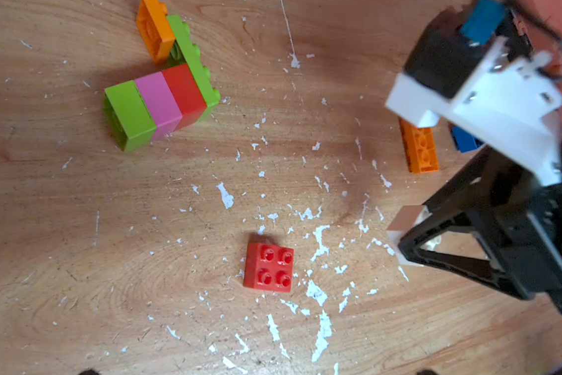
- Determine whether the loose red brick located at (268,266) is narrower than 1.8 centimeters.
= no
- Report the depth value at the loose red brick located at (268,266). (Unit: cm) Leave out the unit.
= 24.9
